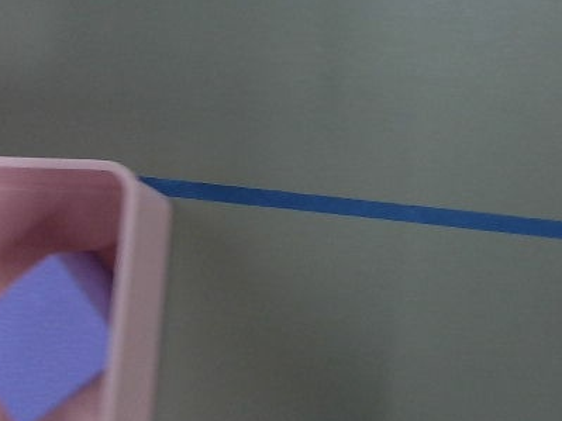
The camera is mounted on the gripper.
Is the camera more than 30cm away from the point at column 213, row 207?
Yes

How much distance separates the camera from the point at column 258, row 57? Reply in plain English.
About 37.2cm from the camera.

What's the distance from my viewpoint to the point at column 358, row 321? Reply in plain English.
Roughly 37.1cm.

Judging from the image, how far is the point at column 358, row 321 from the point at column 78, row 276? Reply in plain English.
Around 15.3cm.

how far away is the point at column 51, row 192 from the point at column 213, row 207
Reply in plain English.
Around 8.6cm, point to point.

